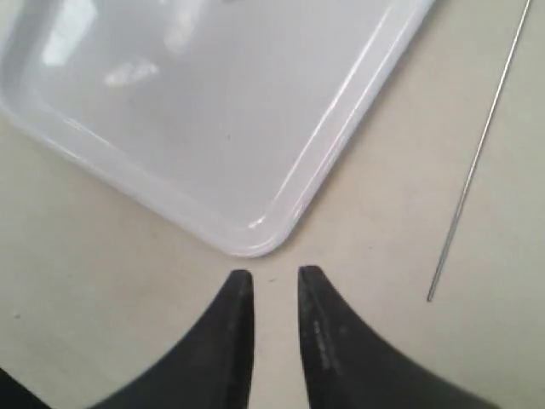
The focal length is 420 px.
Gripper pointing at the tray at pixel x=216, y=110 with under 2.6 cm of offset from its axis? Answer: No
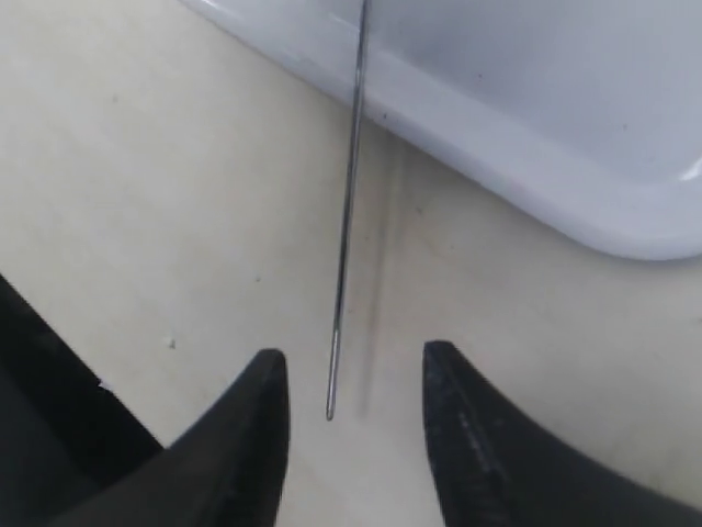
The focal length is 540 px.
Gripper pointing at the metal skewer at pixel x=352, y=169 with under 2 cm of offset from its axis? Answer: No
